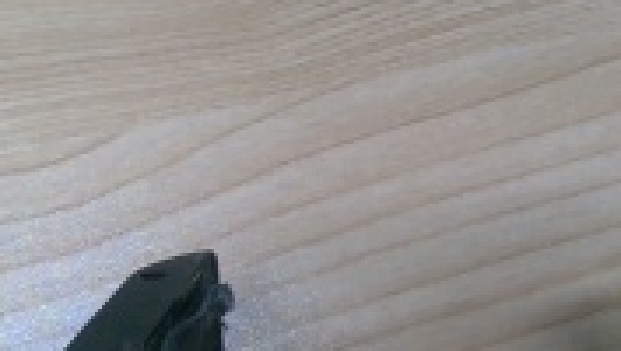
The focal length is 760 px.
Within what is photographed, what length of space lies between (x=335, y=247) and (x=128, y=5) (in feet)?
0.222

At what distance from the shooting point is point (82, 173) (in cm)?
13.4

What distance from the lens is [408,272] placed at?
12.0cm

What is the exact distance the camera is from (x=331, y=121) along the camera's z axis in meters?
0.138

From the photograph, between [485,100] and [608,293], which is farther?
[485,100]

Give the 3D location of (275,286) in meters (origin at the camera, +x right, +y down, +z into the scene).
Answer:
(-0.005, 0.018, 0.120)

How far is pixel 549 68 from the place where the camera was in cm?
14.3

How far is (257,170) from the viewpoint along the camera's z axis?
0.435 feet

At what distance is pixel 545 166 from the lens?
0.131m

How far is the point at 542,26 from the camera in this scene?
149 mm

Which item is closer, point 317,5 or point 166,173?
point 166,173

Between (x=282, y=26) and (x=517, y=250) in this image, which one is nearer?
(x=517, y=250)

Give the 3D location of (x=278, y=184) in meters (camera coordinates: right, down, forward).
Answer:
(-0.005, 0.002, 0.131)

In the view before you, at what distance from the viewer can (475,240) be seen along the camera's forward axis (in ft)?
0.404

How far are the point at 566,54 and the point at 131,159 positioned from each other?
0.083 meters

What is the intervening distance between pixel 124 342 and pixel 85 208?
0.059 m

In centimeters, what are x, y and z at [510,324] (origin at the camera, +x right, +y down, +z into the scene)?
(3.1, 2.3, 11.4)

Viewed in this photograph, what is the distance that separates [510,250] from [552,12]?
5.5 centimetres

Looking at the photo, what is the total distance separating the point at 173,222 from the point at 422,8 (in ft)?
0.214

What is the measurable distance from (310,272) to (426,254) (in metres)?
0.019

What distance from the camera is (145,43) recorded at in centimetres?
15.0
